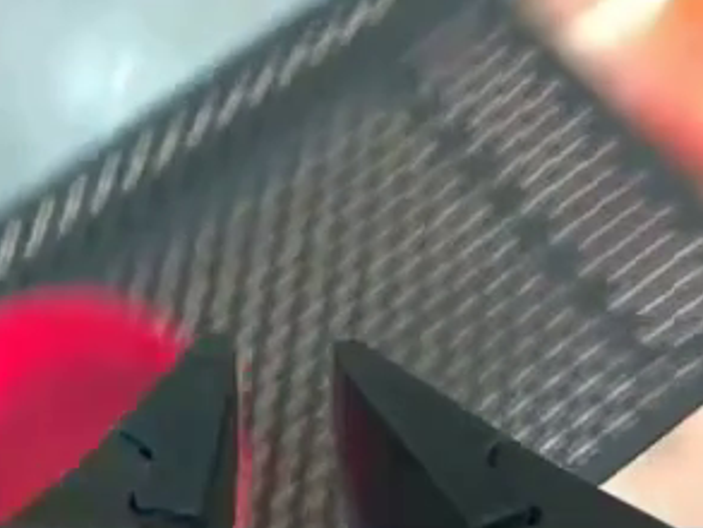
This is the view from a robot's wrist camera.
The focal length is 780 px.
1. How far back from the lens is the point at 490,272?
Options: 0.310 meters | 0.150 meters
0.310 meters
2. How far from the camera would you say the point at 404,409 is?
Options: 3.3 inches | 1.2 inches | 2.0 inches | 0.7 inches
3.3 inches
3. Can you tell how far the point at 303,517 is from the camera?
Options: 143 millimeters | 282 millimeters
282 millimeters
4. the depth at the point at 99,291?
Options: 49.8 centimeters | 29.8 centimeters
29.8 centimeters
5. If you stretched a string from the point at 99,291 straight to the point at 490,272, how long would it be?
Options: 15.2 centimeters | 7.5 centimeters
15.2 centimeters
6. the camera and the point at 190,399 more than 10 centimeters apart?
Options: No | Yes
No
